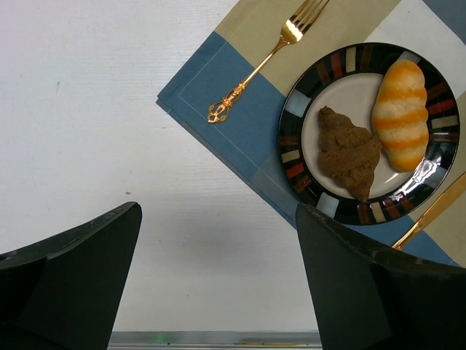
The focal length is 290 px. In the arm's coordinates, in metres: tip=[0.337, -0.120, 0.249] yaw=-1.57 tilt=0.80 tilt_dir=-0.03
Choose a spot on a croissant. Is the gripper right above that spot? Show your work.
Croissant: at (400, 114)
Going straight down, the gripper lands at: (220, 175)
Offset right in the picture ≈ 0.207 m
Offset up in the picture ≈ 0.073 m
Picture right, in the arm's axes = (cos(yaw), sin(yaw)) = (cos(-1.57), sin(-1.57)) = (0.001, -1.000)
Picture up, in the arm's axes = (-sin(yaw), cos(yaw)) = (1.000, 0.001)
Move = offset right · picture right + offset up · picture up = 0.207 · (0.001, -1.000) + 0.073 · (1.000, 0.001) = (0.073, -0.207) m
Target = tip + move = (0.337, -0.120) + (0.073, -0.207) = (0.410, -0.327) m
Distance to move = √(0.073² + (-0.207)²) = 0.219 m
Lined up (within 0.02 m)? 0.219 ≥ 0.02, so no
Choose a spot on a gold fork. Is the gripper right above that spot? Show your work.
Gold fork: at (304, 16)
Going straight down, the gripper lands at: (220, 175)
Offset right in the picture ≈ 0.105 m
Offset up in the picture ≈ 0.199 m
Picture right, in the arm's axes = (cos(yaw), sin(yaw)) = (cos(-1.57), sin(-1.57)) = (0.001, -1.000)
Picture up, in the arm's axes = (-sin(yaw), cos(yaw)) = (1.000, 0.001)
Move = offset right · picture right + offset up · picture up = 0.105 · (0.001, -1.000) + 0.199 · (1.000, 0.001) = (0.199, -0.105) m
Target = tip + move = (0.337, -0.120) + (0.199, -0.105) = (0.536, -0.225) m
Distance to move = √(0.199² + (-0.105)²) = 0.225 m
Lined up (within 0.02 m)? 0.225 ≥ 0.02, so no
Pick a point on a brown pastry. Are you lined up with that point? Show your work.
Brown pastry: at (350, 149)
Going straight down, the gripper lands at: (220, 175)
Offset right in the picture ≈ 0.149 m
Offset up in the picture ≈ 0.033 m
Picture right, in the arm's axes = (cos(yaw), sin(yaw)) = (cos(-1.57), sin(-1.57)) = (0.001, -1.000)
Picture up, in the arm's axes = (-sin(yaw), cos(yaw)) = (1.000, 0.001)
Move = offset right · picture right + offset up · picture up = 0.149 · (0.001, -1.000) + 0.033 · (1.000, 0.001) = (0.033, -0.149) m
Target = tip + move = (0.337, -0.120) + (0.033, -0.149) = (0.370, -0.269) m
Distance to move = √(0.033² + (-0.149)²) = 0.153 m
Lined up (within 0.02 m)? 0.153 ≥ 0.02, so no
